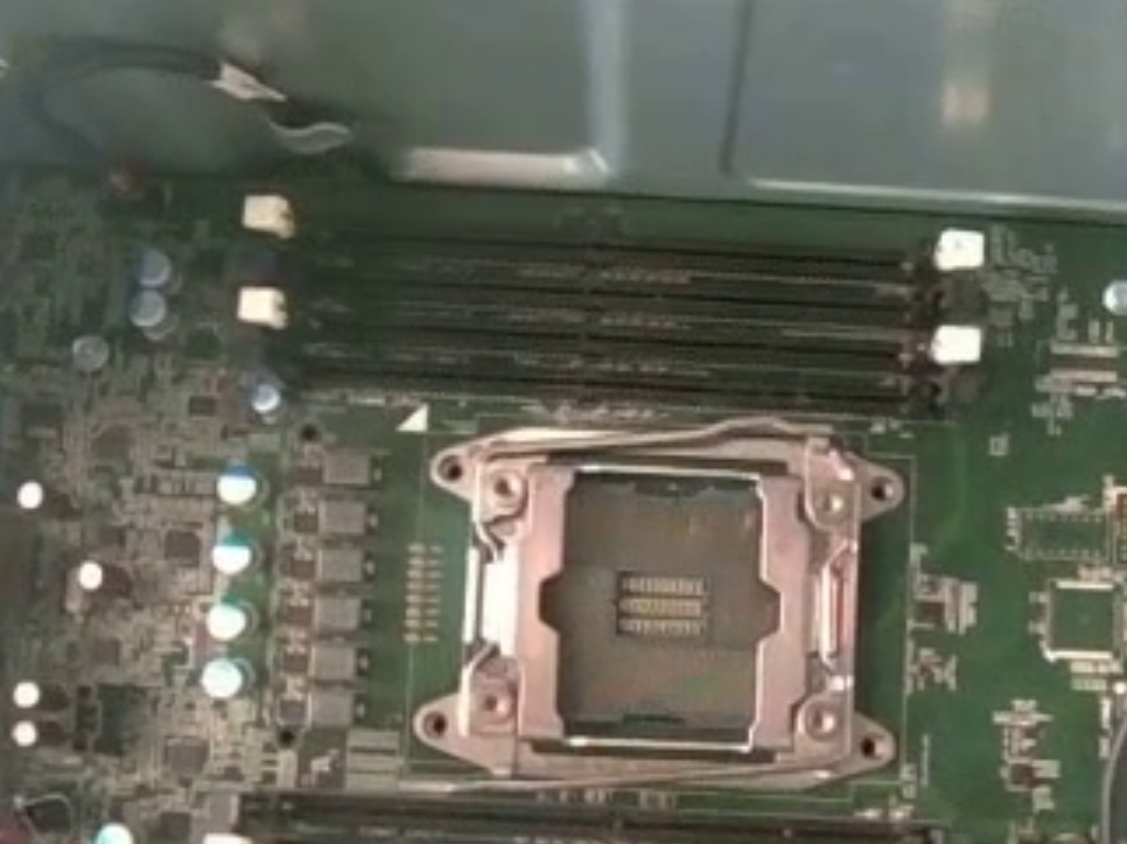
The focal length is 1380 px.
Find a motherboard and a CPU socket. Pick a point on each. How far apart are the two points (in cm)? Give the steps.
Motherboard: pixel (565, 635), depth ≈ 29.9 cm
CPU socket: pixel (656, 572), depth ≈ 30.1 cm
Offset in the image plane ≈ 2.4 cm
Depth offset = 30.1 - 29.9 = 0.2 cm
Total distance = sqrt(offset in the image plane^2 + depth offset^2) = sqrt(2.4^2 + 0.2^2) = 2.4 cm
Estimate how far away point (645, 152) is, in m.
0.291
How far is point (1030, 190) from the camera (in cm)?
30.0
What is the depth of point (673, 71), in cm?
25.4
